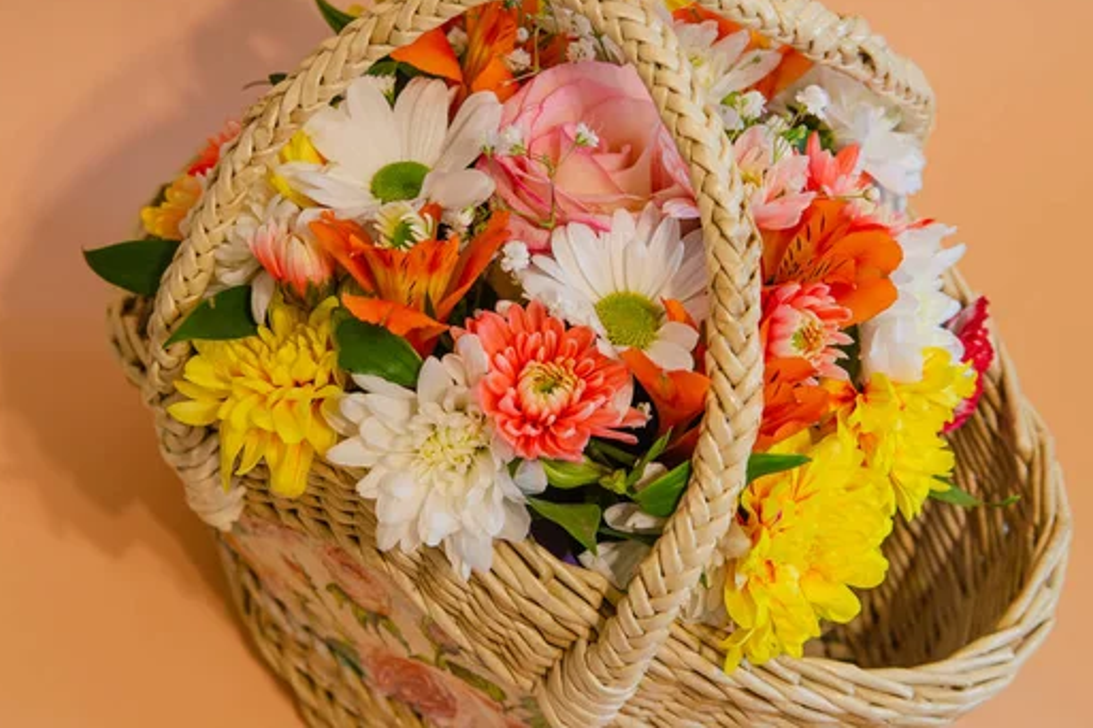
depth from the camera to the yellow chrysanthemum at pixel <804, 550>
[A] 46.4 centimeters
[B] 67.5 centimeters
A

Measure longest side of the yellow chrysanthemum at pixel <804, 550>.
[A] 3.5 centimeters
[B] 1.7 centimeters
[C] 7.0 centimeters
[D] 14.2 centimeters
C

